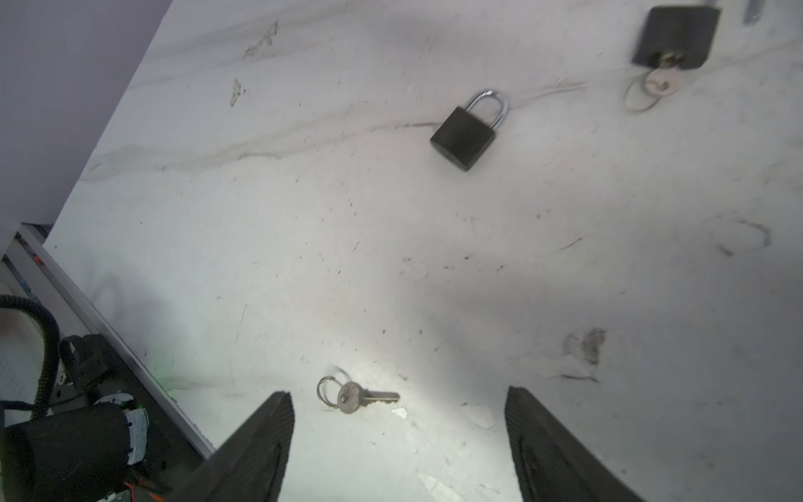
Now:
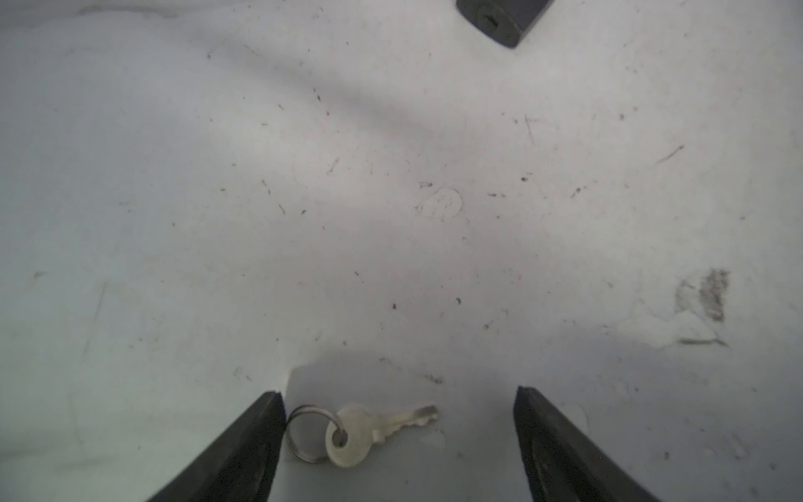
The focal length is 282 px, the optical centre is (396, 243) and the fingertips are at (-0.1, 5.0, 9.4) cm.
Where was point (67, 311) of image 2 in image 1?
[229, 317]
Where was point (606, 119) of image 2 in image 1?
[526, 217]
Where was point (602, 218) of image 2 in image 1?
[516, 286]
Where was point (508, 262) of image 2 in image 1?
[452, 311]
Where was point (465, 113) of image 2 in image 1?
[433, 214]
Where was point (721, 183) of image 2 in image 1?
[608, 267]
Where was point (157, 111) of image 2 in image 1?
[271, 212]
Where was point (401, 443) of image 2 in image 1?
[379, 409]
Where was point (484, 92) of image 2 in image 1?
[446, 199]
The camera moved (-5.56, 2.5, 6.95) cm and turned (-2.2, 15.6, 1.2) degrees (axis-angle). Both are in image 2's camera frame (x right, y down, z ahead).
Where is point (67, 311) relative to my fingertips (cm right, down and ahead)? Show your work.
In image 1: (229, 317)
Lens distortion: small
Corrected for the turn = (229, 317) rotated by (2.2, -15.6, -1.2) degrees = (107, 327)
Shift in x = 107 - 67 = 40 px
Pixels from centre = 107 - 396 = -289 px
Depth = (focal length * move right - pixels from centre * move ahead) / shift = (282 * (-5.56) - (-289) * 6.95) / 40 = (-1567.92 - (-2008.55)) / 40 = 440.63 / 40 = 11.0 cm
Right of the camera: about -12.9 cm
Down from the camera: about 2.5 cm
From the fingertips = (right, down, depth) - fingertips = (-12.9, 2.5, 11.0) - (-0.1, 5.0, 9.4) = (-12.8, -2.5, 1.6) cm
Between the fingers? no
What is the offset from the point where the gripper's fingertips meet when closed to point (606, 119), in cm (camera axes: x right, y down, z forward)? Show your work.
In image 1: (526, 217)
Lens distortion: small
Corrected for the turn = (526, 217) rotated by (2.2, -15.6, -1.2) degrees = (441, 207)
Shift in x = 441 - 606 = -165 px
Pixels from centre = 441 - 396 = 45 px
Depth = (focal length * move right - pixels from centre * move ahead) / shift = (282 * (-5.56) - 45 * 6.95) / (-165) = (-1567.92 - 312.75) / (-165) = -1880.67 / (-165) = 11.4 cm
Right of the camera: about 8.5 cm
Down from the camera: about -4.7 cm
From the fingertips = (right, down, depth) - fingertips = (8.5, -4.7, 11.4) - (-0.1, 5.0, 9.4) = (8.6, -9.7, 2.0) cm
Between the fingers? no
